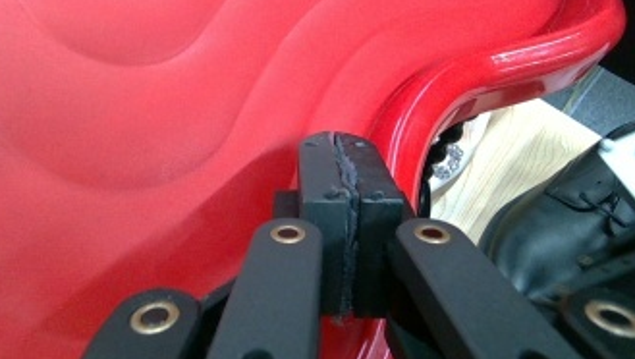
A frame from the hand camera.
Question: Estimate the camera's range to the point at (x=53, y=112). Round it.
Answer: 0.10 m

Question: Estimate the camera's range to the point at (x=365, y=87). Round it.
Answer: 0.13 m

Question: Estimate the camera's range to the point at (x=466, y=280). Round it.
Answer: 0.07 m

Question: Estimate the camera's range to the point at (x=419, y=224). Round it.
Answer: 0.08 m

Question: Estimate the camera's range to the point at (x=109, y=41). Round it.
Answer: 0.11 m

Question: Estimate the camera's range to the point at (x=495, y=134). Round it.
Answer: 0.54 m

